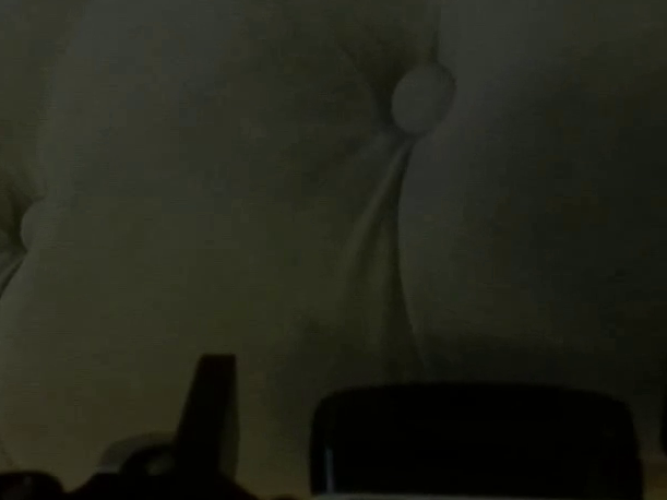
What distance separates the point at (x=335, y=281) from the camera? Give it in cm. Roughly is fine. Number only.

21

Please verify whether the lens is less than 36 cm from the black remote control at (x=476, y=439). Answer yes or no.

yes

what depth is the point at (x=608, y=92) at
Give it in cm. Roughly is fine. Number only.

18

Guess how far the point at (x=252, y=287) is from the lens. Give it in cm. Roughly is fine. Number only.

22

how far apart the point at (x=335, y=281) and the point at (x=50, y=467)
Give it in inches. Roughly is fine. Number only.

5

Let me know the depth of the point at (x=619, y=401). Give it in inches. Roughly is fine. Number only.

6

